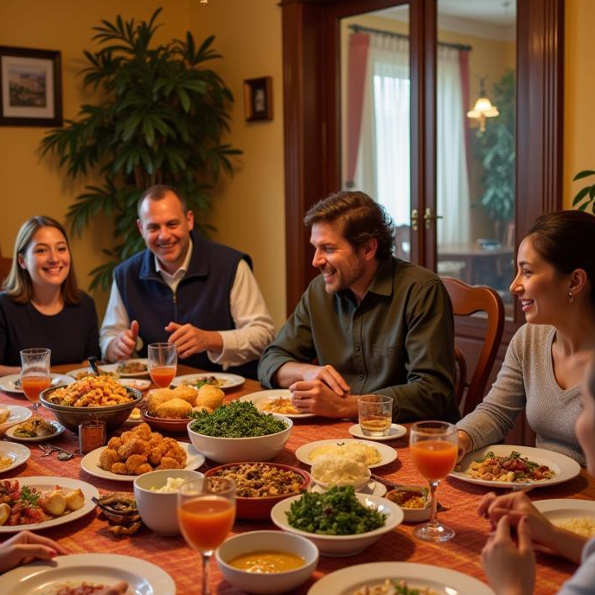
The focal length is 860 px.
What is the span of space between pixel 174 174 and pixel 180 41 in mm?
951

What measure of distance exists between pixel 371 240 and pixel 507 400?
73cm

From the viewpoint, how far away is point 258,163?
5.23 m

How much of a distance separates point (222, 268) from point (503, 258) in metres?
1.45

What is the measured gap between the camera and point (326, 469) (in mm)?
1648

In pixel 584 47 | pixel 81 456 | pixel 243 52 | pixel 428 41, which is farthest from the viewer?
pixel 243 52

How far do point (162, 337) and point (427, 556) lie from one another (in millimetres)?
2152

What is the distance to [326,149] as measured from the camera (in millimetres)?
5012

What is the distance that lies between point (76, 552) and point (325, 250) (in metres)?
1.39

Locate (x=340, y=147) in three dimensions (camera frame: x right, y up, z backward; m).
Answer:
(0.24, 0.86, -4.97)

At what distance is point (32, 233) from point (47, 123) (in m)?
2.01

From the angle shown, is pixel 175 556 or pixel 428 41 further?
pixel 428 41

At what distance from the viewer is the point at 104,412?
2.04 m

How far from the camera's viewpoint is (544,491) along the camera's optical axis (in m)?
1.70

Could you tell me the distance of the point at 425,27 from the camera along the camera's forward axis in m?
4.40

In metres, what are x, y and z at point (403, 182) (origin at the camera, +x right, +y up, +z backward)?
(0.56, 0.61, -4.61)

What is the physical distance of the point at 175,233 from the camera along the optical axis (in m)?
3.40

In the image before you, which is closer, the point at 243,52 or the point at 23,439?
the point at 23,439

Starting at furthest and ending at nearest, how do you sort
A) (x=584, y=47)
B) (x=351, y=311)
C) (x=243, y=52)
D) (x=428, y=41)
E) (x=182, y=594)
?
1. (x=243, y=52)
2. (x=428, y=41)
3. (x=584, y=47)
4. (x=351, y=311)
5. (x=182, y=594)

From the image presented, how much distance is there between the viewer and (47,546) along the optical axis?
140 centimetres

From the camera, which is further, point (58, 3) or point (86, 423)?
point (58, 3)

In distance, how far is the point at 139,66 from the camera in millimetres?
4883

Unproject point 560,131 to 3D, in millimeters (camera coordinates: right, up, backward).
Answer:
(1109, 702, -3704)
